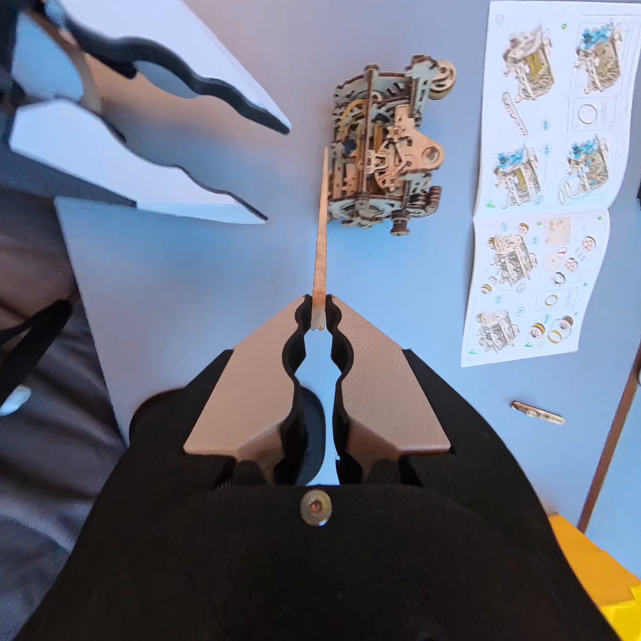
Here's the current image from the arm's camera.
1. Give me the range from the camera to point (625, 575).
Around 30.5 cm
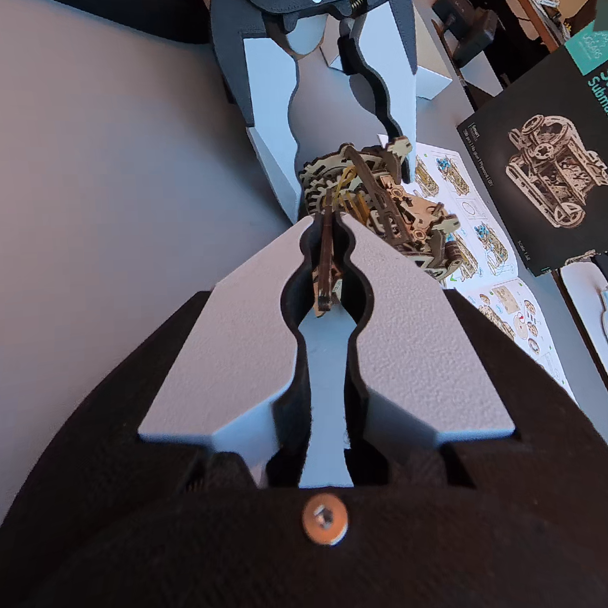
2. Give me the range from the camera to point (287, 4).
Around 16.3 cm
